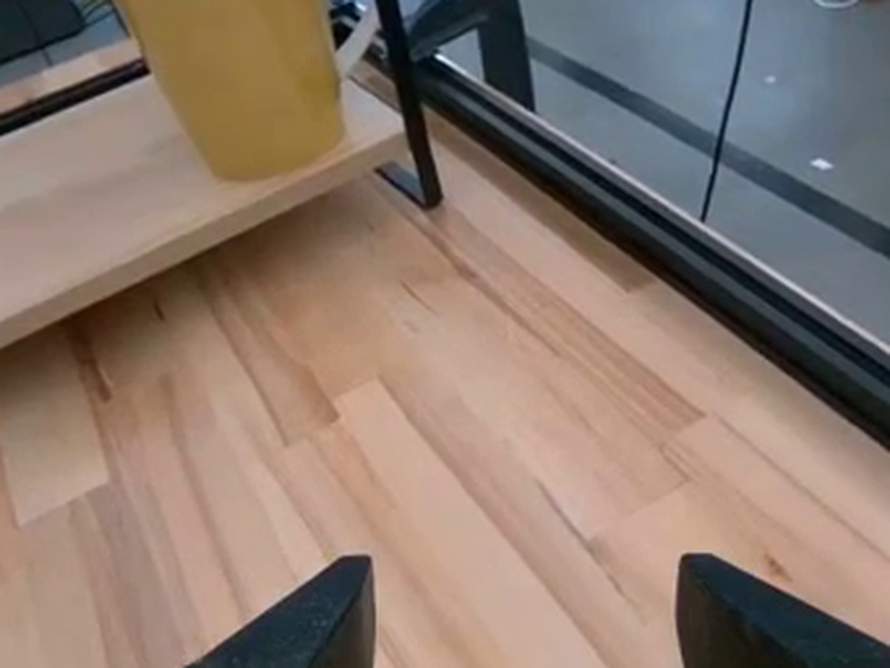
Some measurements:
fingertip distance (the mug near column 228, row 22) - 13.1 inches.
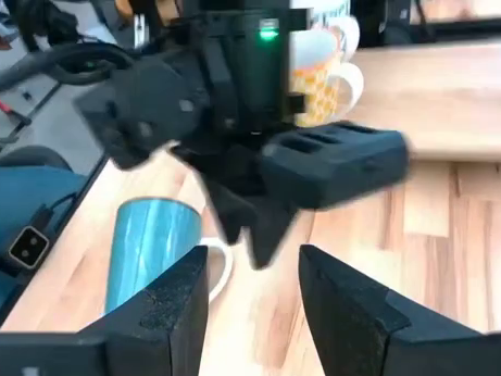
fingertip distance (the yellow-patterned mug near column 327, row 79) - 11.1 inches.
